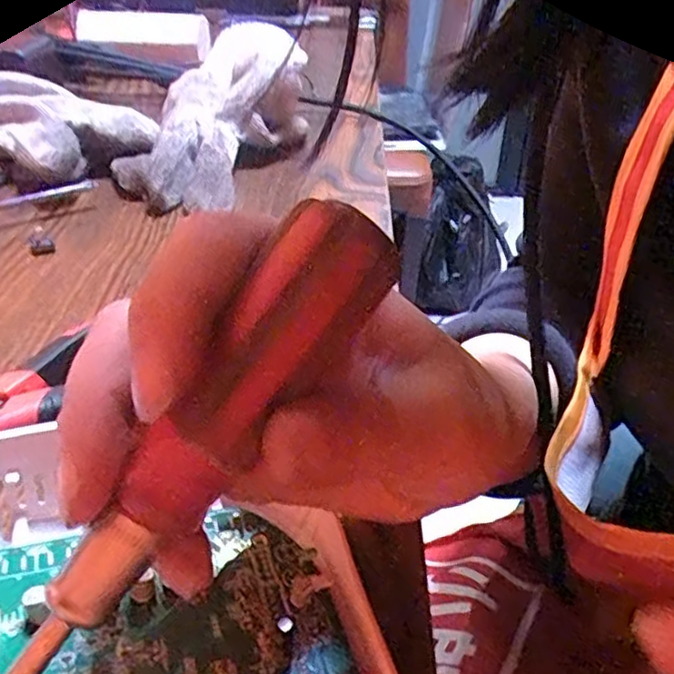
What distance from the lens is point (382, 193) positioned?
0.40 metres

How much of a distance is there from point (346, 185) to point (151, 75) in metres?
0.31

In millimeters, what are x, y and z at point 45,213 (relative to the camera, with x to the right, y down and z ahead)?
(-156, -67, 360)

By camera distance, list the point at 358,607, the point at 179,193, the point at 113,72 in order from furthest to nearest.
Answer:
the point at 113,72 > the point at 179,193 > the point at 358,607

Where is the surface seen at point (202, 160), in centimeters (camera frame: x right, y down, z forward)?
(-7.6, -9.9, 37.7)

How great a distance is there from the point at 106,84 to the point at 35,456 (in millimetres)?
447

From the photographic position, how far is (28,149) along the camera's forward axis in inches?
14.32

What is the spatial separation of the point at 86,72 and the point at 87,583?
1.642 feet

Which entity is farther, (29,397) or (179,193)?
(179,193)

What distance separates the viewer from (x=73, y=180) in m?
0.37

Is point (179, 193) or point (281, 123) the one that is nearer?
point (179, 193)

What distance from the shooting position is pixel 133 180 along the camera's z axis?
37.9cm

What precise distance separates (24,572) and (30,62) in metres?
0.38

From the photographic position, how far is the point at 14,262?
32.6cm

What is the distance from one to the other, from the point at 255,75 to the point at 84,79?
0.18 metres

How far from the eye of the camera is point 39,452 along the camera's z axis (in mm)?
185

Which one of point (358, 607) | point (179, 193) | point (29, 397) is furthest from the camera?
point (179, 193)

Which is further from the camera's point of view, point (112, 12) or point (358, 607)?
point (112, 12)

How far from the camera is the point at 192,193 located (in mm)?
368

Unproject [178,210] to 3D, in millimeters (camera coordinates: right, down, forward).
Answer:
(-88, -70, 371)

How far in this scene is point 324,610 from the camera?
17.3 cm

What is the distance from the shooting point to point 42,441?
7.20 inches

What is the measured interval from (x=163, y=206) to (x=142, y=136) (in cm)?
6.0
